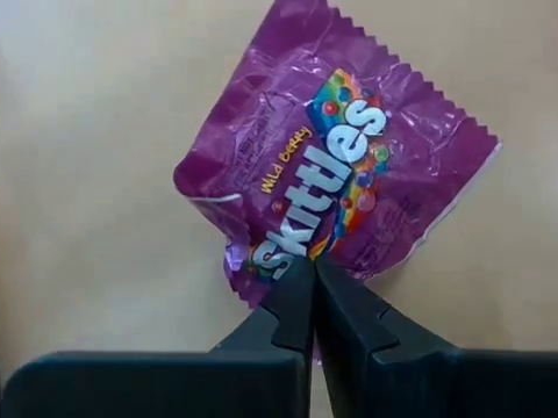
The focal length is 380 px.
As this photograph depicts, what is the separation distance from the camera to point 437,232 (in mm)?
103

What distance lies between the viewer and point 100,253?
5.05 inches

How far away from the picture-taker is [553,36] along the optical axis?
95mm

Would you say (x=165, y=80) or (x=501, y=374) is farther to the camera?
(x=165, y=80)

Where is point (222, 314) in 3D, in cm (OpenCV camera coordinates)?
(-1.8, 3.3, 11.8)

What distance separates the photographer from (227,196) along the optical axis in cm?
9.5

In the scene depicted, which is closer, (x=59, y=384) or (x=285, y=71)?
(x=59, y=384)

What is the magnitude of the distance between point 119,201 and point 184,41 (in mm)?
56

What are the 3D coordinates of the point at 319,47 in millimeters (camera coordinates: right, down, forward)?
(10, -41, 95)

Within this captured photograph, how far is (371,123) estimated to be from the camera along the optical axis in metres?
0.094

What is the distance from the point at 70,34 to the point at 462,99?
0.127 m

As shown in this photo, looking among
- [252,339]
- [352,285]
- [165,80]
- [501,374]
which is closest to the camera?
[501,374]

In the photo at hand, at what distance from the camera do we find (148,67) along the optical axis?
0.122 m

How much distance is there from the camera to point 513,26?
0.097 meters

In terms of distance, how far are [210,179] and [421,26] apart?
0.233 ft

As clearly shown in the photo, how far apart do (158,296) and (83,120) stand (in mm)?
65

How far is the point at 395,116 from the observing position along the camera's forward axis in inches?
3.70

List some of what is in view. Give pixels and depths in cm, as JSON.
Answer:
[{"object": "purple candy packet", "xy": [333, 163], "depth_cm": 9.5}]
